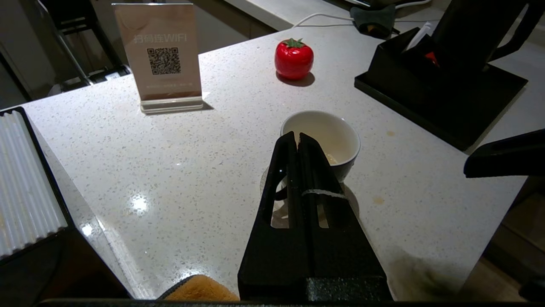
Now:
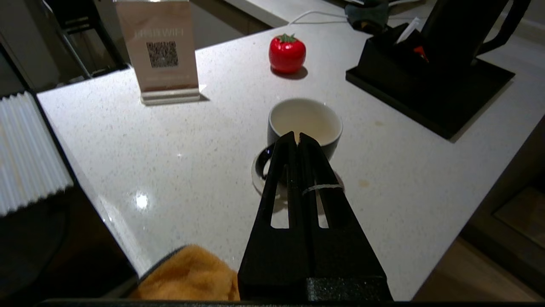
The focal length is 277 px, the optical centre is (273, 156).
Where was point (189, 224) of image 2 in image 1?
[194, 247]
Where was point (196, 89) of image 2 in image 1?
[199, 97]
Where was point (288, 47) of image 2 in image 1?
[295, 52]
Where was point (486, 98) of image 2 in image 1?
[500, 106]
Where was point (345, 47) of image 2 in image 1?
[352, 52]
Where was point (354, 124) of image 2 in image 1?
[365, 134]
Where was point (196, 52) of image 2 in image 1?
[199, 56]
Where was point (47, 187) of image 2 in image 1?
[36, 231]
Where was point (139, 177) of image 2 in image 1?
[139, 194]
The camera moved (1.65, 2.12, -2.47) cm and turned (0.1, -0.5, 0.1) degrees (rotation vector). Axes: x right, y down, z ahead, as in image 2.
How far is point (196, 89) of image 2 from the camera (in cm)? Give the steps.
Match in image 1: (199, 97)
Lens distortion: small
Corrected for the turn = (199, 97) rotated by (-0.1, 0.5, -0.1) degrees = (202, 98)
Parallax in y = 98 − 89 = 9 px, too small to triangulate
Depth by eye ≈ 51.0 cm
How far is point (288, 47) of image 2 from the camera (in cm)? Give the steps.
Match in image 1: (295, 52)
Lens distortion: small
Corrected for the turn = (295, 52) rotated by (-0.1, 0.5, -0.1) degrees = (297, 52)
Parallax in x = 297 − 288 = 9 px, too small to triangulate
Depth by eye ≈ 54.6 cm
